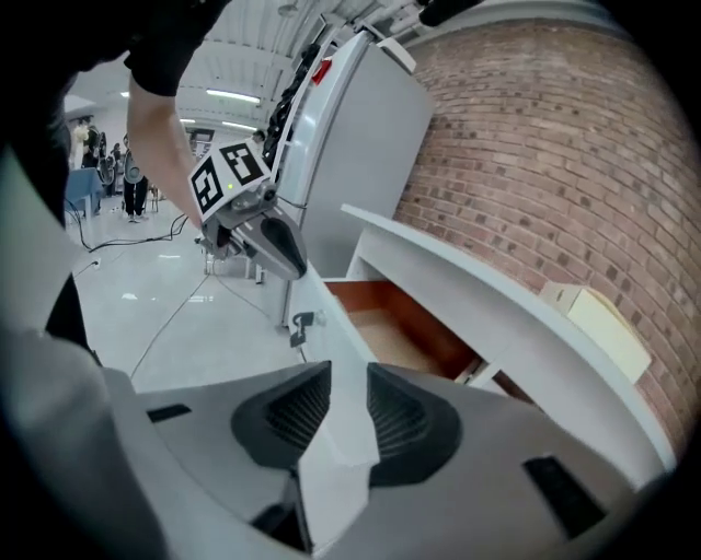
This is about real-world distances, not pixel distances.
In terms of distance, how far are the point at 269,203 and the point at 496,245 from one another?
2.485ft

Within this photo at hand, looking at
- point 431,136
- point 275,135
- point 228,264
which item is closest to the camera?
point 431,136

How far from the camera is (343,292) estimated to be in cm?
38.3

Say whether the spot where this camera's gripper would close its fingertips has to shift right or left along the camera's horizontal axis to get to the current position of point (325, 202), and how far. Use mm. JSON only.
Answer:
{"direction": "left", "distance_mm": 109}

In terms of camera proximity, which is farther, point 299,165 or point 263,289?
point 263,289

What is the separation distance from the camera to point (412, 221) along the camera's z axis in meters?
0.858

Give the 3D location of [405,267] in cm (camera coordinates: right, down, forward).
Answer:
(8.6, -1.9, 26.1)

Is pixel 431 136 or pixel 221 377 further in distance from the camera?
pixel 431 136

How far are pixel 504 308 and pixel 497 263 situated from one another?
0.557 meters

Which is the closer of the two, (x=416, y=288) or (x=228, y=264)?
(x=416, y=288)

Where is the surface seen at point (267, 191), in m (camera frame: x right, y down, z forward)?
(-0.116, -0.119, 0.193)

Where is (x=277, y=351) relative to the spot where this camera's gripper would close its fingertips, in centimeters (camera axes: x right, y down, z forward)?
(-38.4, 32.3, 66.0)

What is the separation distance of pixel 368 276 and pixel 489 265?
53.3 cm

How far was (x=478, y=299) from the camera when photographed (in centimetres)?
17.1

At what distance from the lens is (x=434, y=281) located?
0.722 feet

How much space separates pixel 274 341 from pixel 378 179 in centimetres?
99.6

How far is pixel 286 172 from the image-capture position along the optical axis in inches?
30.01

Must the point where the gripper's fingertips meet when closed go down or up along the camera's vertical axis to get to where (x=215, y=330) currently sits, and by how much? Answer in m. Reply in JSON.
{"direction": "down", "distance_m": 0.227}

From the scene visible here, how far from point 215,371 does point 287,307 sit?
47.5 centimetres

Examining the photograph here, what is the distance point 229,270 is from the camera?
1212 mm

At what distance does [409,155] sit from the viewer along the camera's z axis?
0.719 metres

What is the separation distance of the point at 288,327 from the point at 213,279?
75.7cm

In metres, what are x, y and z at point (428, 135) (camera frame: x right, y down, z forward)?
(0.442, -0.844, 0.723)

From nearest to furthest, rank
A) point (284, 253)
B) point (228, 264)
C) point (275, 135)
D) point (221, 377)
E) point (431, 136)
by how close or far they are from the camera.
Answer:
point (284, 253) < point (221, 377) < point (431, 136) < point (275, 135) < point (228, 264)

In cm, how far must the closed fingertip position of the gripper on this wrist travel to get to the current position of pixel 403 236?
14.9

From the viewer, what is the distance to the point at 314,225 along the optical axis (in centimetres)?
69.1

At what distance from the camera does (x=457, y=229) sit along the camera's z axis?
658 millimetres
